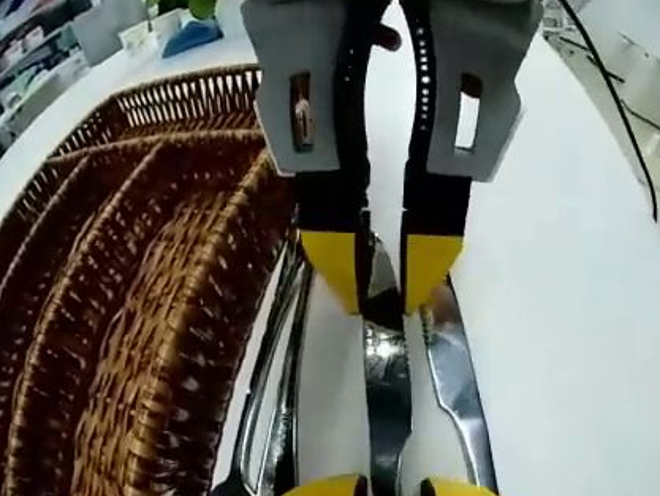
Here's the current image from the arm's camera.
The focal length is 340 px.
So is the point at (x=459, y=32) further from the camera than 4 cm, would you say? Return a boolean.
True

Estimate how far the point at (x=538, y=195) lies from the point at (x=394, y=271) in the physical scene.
12.1 cm

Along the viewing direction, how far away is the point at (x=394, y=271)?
16.2 cm

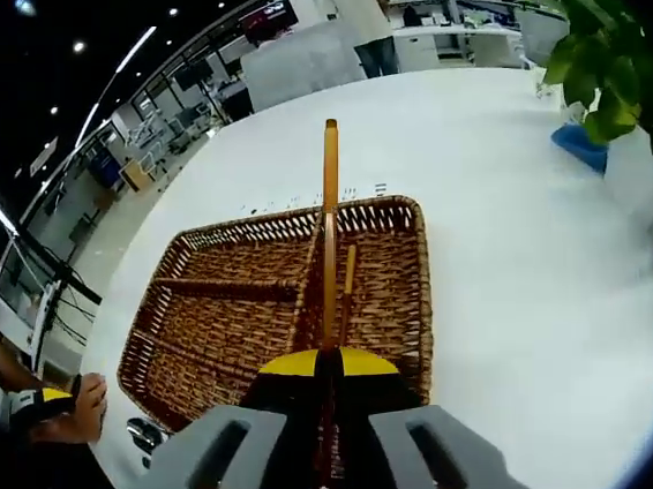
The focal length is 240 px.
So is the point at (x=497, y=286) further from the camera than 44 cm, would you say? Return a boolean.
False

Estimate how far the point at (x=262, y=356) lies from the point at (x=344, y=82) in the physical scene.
84.4 cm

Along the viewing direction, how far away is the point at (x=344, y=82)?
70.9 cm

